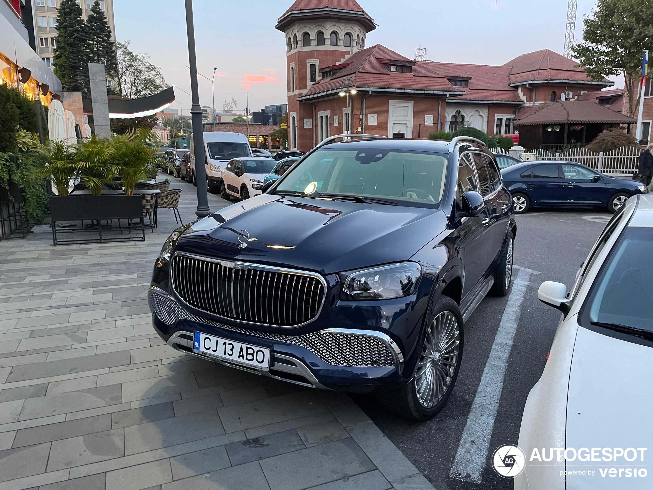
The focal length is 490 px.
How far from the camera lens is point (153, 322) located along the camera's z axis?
3547mm

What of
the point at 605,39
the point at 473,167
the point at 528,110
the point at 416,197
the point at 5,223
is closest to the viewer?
the point at 416,197

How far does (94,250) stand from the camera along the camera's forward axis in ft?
26.9

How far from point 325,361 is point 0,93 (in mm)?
10971

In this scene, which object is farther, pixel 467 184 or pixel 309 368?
pixel 467 184

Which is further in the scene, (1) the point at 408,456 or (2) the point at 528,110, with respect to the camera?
(2) the point at 528,110

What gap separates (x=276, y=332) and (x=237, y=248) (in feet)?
1.96

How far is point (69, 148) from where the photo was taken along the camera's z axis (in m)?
8.71

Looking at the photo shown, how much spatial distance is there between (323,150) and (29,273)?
4.62m

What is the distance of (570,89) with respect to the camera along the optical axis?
47.7m

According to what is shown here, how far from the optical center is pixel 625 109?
1565 inches

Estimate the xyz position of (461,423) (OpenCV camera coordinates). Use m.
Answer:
(0.92, 1.21, 3.32)

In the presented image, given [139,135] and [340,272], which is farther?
[139,135]

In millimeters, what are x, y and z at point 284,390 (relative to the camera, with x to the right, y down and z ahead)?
(-313, 1093, 3668)

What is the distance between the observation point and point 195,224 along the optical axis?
3750 millimetres

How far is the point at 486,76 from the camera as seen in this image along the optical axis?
164ft

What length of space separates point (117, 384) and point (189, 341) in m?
0.96

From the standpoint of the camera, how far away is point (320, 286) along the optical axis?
283 centimetres

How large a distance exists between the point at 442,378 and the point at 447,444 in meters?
0.45

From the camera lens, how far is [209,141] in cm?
2102

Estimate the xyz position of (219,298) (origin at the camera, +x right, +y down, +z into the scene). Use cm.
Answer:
(-68, 34, 313)

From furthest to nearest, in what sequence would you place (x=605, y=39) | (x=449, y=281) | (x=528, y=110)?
(x=528, y=110), (x=605, y=39), (x=449, y=281)

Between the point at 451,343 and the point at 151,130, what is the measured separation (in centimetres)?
890
